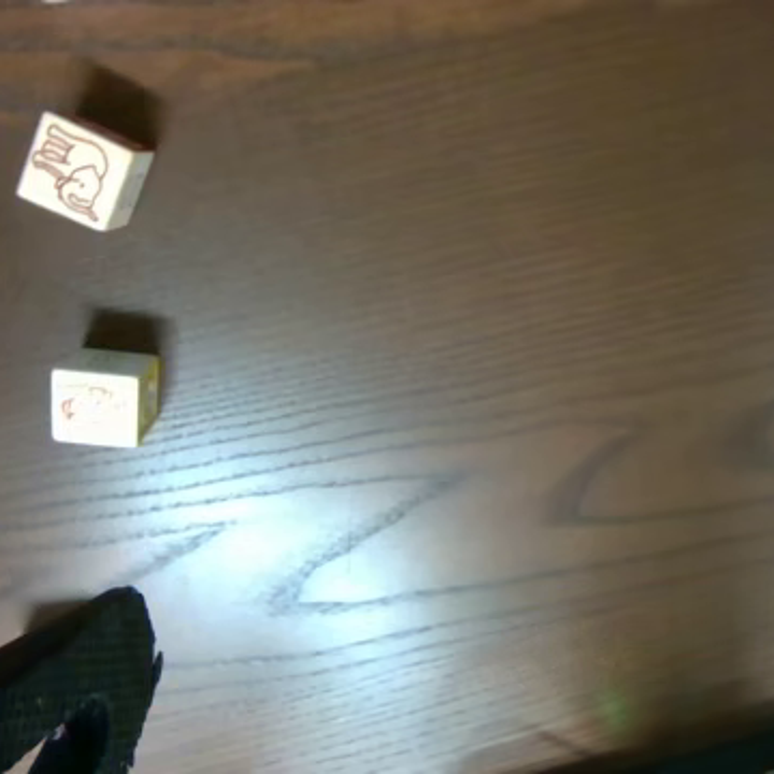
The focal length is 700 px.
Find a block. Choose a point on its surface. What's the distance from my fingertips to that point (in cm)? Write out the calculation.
Where the fingertips would meet: pixel (479, 640), depth ≈ 9.5 cm
Block: pixel (84, 173), depth ≈ 23.6 cm
Forward = object depth − fingertip depth = 23.6 − 9.5 = 14.1 cm
Right of the fingertips ≈ -13.5 cm
Down from the fingertips ≈ -10.7 cm
Total distance = √(forward² + right² + down²) = √(14.1² + (-13.5)² + (-10.7)²) = 22.3 cm
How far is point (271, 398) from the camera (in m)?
0.30
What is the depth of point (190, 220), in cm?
27.4
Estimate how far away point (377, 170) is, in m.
0.28
